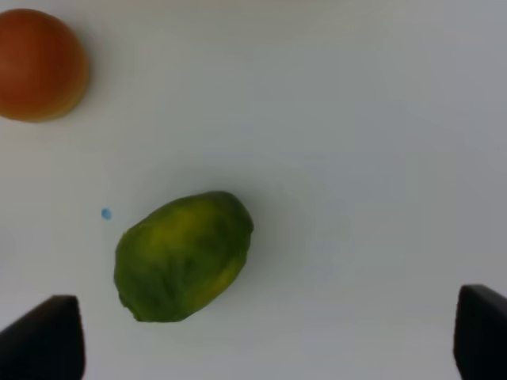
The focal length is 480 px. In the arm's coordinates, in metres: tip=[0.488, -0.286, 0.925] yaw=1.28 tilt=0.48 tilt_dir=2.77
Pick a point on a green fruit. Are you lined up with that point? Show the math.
Green fruit: pixel (184, 255)
Where the gripper would land: (246, 264)
Offset right in the picture: about -0.035 m
Offset up in the picture: about 0.008 m
Picture right, in the arm's axes = (cos(yaw), sin(yaw)) = (cos(1.28), sin(1.28)) = (0.287, 0.958)
Picture up, in the arm's axes = (-sin(yaw), cos(yaw)) = (-0.958, 0.287)
Move = offset right * picture right + offset up * picture up = -0.035 * (0.287, 0.958) + 0.008 * (-0.958, 0.287) = (-0.018, -0.031) m
Target = tip + move = (0.488, -0.286) + (-0.018, -0.031) = (0.470, -0.317) m
Length of the move = sqrt((-0.018)^2 + (-0.031)^2) = 0.036 m
Lined up (within 0.02 m)? 0.036 >= 0.02, so no
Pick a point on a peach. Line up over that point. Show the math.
Peach: pixel (38, 65)
Where the gripper would land: (246, 264)
Offset right in the picture: about -0.120 m
Offset up in the picture: about 0.118 m
Picture right, in the arm's axes = (cos(yaw), sin(yaw)) = (cos(1.28), sin(1.28)) = (0.287, 0.958)
Picture up, in the arm's axes = (-sin(yaw), cos(yaw)) = (-0.958, 0.287)
Move = offset right * picture right + offset up * picture up = -0.120 * (0.287, 0.958) + 0.118 * (-0.958, 0.287) = (-0.147, -0.081) m
Target = tip + move = (0.488, -0.286) + (-0.147, -0.081) = (0.341, -0.367) m
Length of the move = sqrt((-0.147)^2 + (-0.081)^2) = 0.168 m
Lined up already (within 0.02 m)? 0.168 >= 0.02, so no
